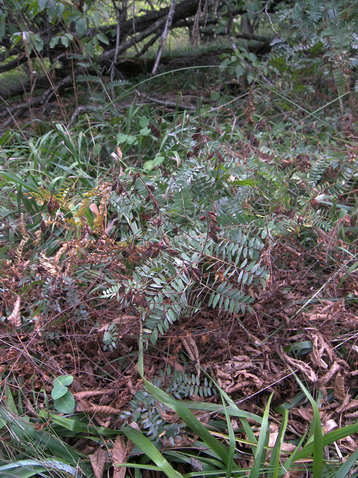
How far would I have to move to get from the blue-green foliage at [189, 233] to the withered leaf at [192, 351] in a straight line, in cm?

31.8

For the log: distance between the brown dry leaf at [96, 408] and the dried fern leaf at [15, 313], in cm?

36.1

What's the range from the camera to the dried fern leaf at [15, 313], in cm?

109.8

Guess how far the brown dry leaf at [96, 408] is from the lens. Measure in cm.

94.5

